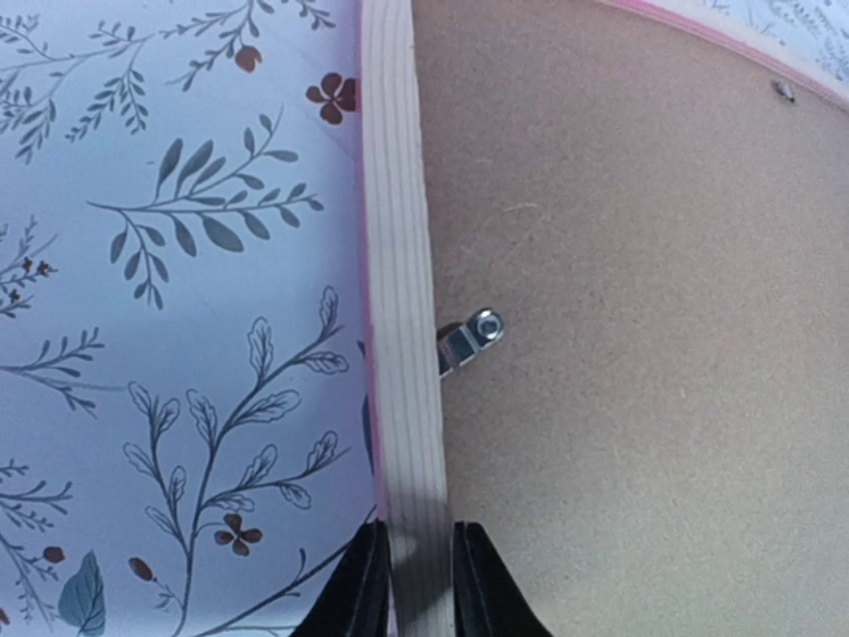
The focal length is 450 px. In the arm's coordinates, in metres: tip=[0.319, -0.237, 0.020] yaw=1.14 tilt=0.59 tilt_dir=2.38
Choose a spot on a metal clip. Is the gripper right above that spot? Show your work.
Metal clip: at (460, 341)
Going straight down, the gripper lands at: (417, 533)
Offset right in the picture ≈ 0.013 m
Offset up in the picture ≈ 0.046 m
Picture right, in the arm's axes = (cos(yaw), sin(yaw)) = (cos(1.14), sin(1.14)) = (0.418, 0.909)
Picture up, in the arm's axes = (-sin(yaw), cos(yaw)) = (-0.909, 0.418)
Move = offset right · picture right + offset up · picture up = 0.013 · (0.418, 0.909) + 0.046 · (-0.909, 0.418) = (-0.036, 0.031) m
New position = tip + move = (0.319, -0.237) + (-0.036, 0.031) = (0.283, -0.206) m
Length of the move = √((-0.036)² + 0.031²) = 0.048 m
Lined up (within 0.02 m)? 0.048 ≥ 0.02, so no
